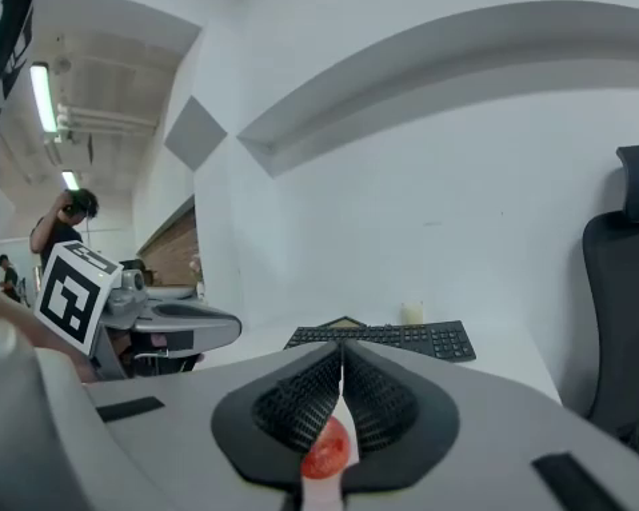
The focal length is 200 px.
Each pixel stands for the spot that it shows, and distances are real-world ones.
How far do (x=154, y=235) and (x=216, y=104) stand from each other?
8.163ft

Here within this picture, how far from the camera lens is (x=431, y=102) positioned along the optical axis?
16.30 inches

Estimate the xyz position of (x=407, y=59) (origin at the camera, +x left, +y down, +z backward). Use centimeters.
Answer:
(-22.5, -52.7, -36.8)

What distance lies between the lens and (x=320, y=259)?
2.376 feet

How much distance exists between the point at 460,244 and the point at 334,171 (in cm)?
45.2

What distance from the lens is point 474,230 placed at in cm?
41.3

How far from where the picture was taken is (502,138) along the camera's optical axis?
328 millimetres

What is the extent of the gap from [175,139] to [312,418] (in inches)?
45.49

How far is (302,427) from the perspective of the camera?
0.255 feet

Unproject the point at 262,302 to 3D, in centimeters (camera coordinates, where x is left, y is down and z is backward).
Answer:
(22.4, 18.2, -77.4)

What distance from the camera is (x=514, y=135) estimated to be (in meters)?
0.307

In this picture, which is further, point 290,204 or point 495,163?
point 290,204

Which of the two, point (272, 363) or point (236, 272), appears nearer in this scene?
point (272, 363)

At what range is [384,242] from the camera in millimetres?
568

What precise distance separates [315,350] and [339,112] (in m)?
0.731

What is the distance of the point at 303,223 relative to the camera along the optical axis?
75.2 cm

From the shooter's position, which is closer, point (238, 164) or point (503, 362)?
point (503, 362)

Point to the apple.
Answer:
(327, 447)
